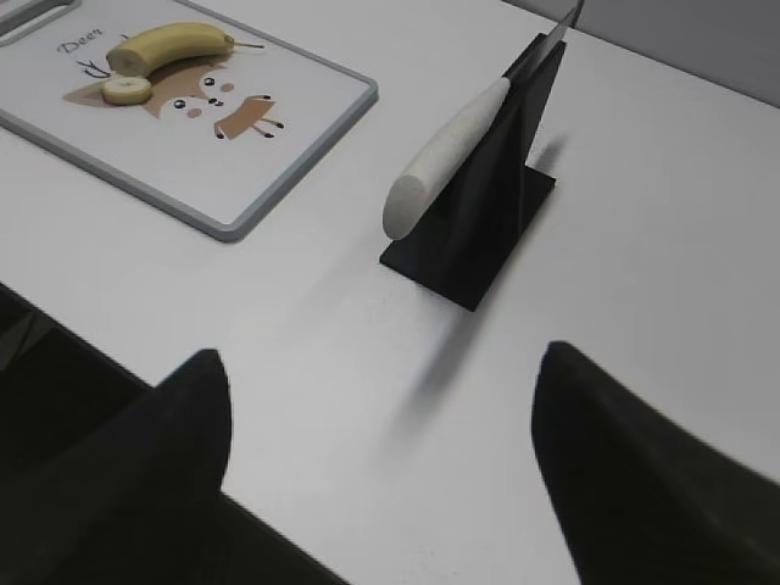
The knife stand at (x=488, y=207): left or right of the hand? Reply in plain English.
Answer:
right
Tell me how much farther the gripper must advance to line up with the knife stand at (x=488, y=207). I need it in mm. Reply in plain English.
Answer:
Close to 310 mm.
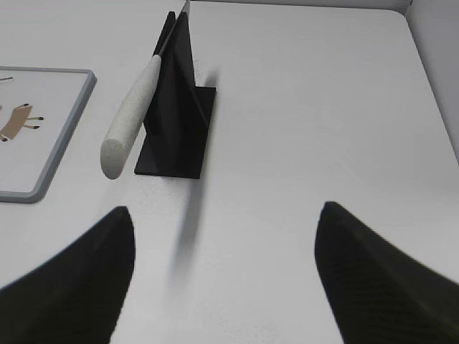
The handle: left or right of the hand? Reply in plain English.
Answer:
left
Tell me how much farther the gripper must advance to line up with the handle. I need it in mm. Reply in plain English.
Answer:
Close to 166 mm.
